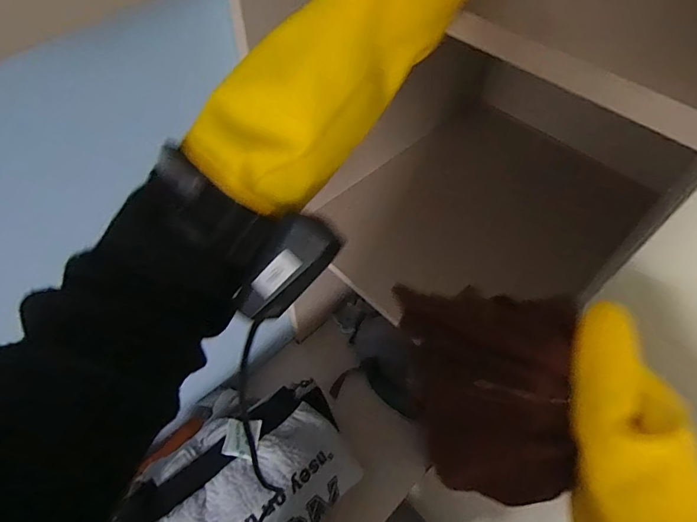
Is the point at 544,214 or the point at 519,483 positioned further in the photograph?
the point at 544,214

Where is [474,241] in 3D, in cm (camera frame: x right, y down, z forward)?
(24.7, -3.8, 82.1)

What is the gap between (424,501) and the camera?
1.01m

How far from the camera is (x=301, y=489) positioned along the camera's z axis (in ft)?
2.42

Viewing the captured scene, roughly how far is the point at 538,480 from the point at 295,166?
0.713 ft

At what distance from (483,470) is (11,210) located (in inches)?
19.48

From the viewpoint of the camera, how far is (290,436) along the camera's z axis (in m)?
0.76

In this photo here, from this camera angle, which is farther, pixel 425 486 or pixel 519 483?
pixel 425 486

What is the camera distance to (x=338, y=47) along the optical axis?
0.685ft

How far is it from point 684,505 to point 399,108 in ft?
2.53

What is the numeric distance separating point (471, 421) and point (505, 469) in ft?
0.10

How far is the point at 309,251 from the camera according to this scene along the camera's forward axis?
227mm

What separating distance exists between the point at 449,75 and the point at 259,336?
2.209 feet

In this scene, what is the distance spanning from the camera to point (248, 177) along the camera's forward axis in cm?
21.9

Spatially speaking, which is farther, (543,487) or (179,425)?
(179,425)

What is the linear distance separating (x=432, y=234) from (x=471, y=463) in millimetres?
620

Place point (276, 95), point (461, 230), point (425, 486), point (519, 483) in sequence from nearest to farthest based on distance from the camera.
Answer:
point (276, 95)
point (519, 483)
point (461, 230)
point (425, 486)

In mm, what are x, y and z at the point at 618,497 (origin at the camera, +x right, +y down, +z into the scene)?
(117, 103, 182)

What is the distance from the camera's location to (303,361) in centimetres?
99.5

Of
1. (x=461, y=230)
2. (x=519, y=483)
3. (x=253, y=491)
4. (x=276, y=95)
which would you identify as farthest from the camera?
(x=461, y=230)

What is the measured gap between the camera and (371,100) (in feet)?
0.77

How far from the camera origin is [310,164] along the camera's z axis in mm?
230

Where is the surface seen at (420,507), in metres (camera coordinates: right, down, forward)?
(0.176, 0.600, 1.021)
